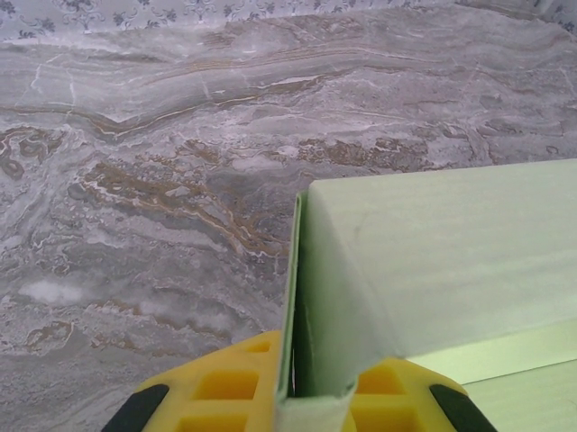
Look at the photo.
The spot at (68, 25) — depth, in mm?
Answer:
340 mm.
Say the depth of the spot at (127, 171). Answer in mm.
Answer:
254 mm.
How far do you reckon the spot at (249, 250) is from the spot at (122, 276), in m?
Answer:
0.079 m.
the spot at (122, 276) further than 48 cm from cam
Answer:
No.
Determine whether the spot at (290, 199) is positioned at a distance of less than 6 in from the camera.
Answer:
No.
